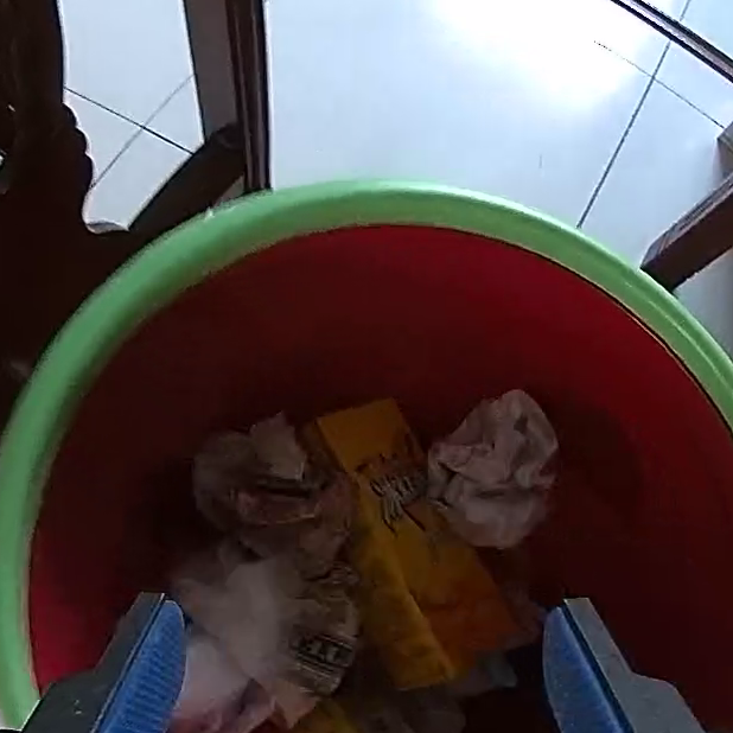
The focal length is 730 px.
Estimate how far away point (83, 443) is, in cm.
19.2
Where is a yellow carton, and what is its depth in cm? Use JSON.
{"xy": [434, 611], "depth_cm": 31.7}
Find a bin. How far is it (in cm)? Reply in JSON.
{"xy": [303, 300], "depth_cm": 23.2}
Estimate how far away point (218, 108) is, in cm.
37.8
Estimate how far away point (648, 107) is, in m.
1.057
